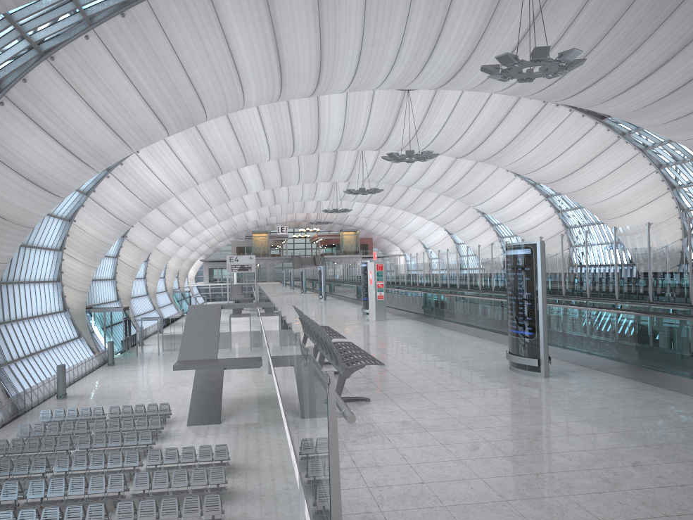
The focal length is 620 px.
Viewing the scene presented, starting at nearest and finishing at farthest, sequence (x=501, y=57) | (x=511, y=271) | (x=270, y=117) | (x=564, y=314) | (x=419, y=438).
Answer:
(x=419, y=438) < (x=511, y=271) < (x=564, y=314) < (x=501, y=57) < (x=270, y=117)

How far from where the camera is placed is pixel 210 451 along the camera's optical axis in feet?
67.5

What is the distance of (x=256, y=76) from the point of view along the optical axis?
29.8 meters

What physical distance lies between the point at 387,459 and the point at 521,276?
15.0 feet

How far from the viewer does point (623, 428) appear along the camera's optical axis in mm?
5806

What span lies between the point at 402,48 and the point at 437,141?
69.1 ft

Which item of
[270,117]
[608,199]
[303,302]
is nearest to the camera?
[303,302]

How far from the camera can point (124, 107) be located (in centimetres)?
2778

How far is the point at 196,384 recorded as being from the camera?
100ft

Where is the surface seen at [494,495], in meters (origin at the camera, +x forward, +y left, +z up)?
(4.17, -0.99, -1.58)

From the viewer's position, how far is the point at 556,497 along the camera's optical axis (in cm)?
412

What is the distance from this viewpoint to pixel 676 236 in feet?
31.9

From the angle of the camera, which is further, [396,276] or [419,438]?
[396,276]

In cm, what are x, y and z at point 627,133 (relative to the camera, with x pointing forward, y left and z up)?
(4669, -2094, 944)

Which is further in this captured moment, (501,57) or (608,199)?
(608,199)

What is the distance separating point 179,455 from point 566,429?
57.2ft

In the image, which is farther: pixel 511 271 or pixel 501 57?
pixel 501 57

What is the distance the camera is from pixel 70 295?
1828 inches

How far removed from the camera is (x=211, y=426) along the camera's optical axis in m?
26.9

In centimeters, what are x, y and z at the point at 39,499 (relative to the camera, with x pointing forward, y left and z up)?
(1845, 911, -713)

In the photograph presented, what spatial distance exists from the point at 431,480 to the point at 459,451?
767 millimetres

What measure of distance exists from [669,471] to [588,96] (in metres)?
35.0

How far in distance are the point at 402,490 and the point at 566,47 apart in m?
30.9
